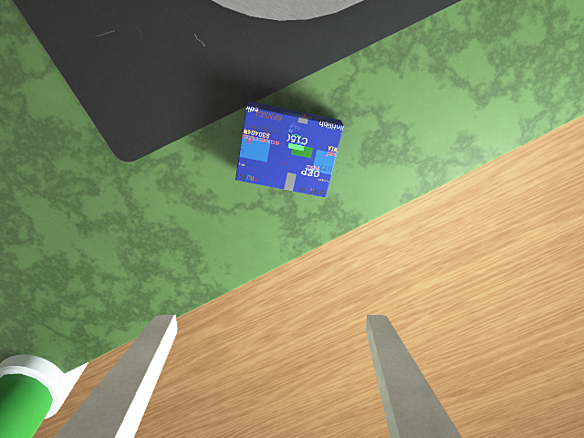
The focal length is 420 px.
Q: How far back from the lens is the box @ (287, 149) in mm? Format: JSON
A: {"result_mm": 376}
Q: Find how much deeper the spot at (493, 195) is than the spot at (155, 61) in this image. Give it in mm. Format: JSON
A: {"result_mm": 1015}
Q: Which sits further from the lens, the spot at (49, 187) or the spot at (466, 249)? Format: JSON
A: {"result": "spot at (466, 249)"}
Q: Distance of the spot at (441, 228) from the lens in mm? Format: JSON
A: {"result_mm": 1438}
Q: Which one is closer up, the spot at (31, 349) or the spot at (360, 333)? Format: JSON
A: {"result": "spot at (31, 349)"}
